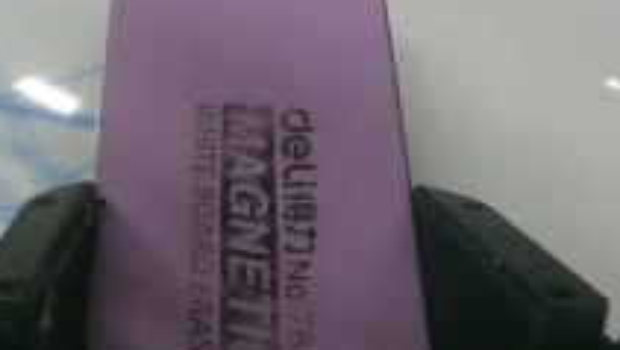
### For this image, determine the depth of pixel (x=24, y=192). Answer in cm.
12.6 cm

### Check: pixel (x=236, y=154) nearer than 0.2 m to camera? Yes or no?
yes

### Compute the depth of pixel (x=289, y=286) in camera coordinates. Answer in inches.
3.3 in

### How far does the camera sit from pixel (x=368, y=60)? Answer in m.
0.099 m

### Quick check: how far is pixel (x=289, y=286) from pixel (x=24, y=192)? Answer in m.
0.072 m

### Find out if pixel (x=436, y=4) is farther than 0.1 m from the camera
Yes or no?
yes

